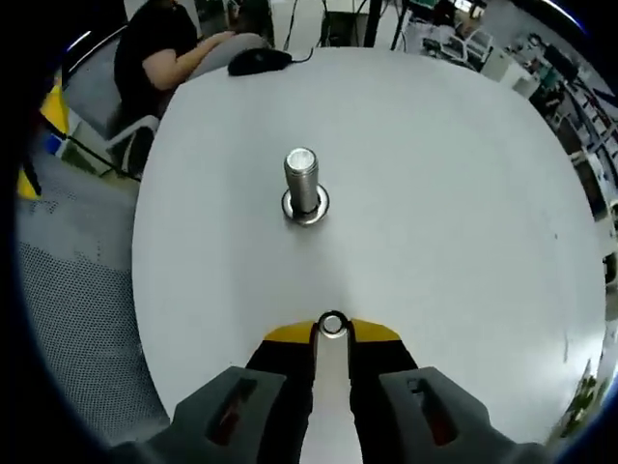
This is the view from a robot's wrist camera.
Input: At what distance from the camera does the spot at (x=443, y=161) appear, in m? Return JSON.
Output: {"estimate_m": 0.194}
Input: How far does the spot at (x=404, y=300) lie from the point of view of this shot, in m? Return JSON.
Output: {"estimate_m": 0.147}
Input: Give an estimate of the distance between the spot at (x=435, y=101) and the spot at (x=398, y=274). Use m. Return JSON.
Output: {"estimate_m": 0.281}
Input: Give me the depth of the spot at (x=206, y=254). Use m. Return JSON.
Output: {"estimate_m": 0.156}
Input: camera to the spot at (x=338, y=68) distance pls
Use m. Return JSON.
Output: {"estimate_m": 0.257}
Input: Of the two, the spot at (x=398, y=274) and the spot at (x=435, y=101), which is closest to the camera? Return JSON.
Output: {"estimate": "spot at (x=398, y=274)"}
